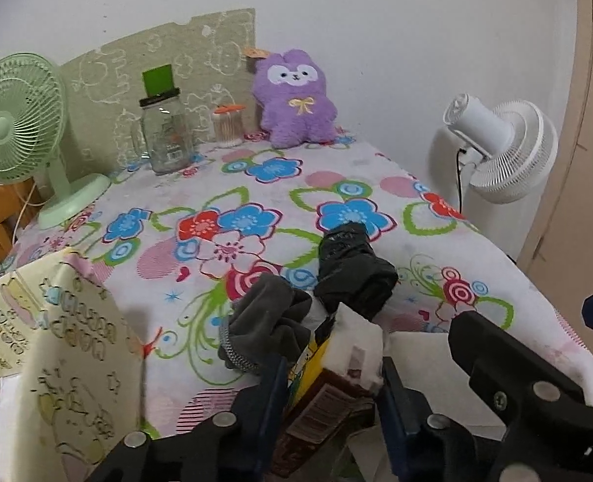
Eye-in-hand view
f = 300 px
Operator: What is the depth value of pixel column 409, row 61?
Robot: The camera is 23.5 inches from pixel column 409, row 61.
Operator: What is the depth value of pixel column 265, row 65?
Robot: The camera is 19.9 inches from pixel column 265, row 65.
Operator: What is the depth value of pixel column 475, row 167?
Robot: The camera is 24.6 inches from pixel column 475, row 167.
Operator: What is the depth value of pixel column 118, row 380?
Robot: The camera is 5.5 inches from pixel column 118, row 380.
